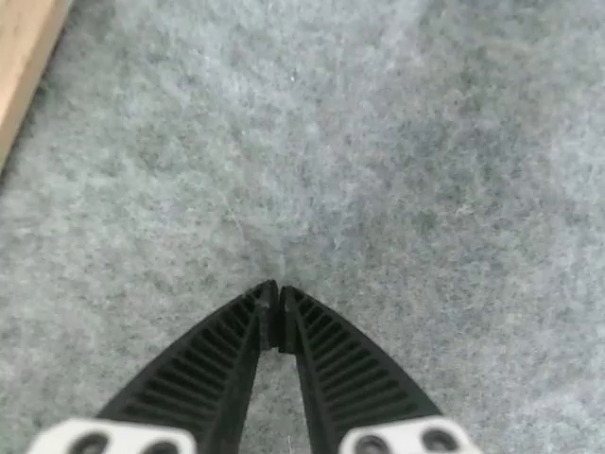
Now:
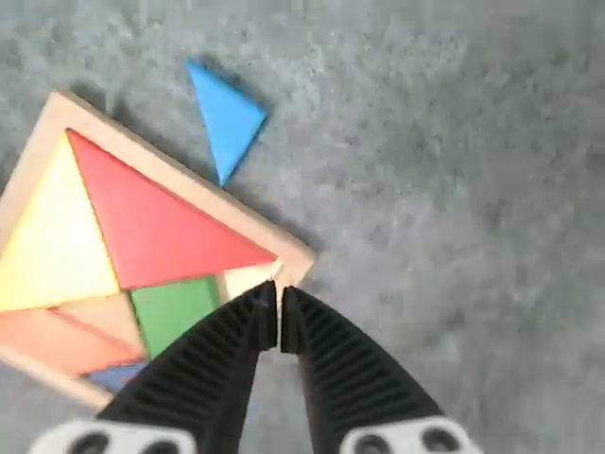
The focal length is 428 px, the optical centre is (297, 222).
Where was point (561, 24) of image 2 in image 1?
out of view
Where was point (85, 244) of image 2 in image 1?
out of view
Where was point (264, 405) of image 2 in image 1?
[103, 260]
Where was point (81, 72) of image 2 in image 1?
out of view
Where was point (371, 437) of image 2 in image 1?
on the gripper
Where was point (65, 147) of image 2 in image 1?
out of view
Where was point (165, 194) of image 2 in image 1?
out of view
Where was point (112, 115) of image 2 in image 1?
out of view
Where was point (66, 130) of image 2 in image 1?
out of view
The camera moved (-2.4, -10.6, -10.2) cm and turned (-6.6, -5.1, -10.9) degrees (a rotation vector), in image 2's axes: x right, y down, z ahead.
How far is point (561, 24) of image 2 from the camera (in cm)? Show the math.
Same point in image 1: out of view, so can't triangulate
Depth ≈ 16.4 cm
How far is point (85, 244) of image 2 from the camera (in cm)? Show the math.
Same point in image 1: out of view, so can't triangulate
Depth ≈ 18.9 cm
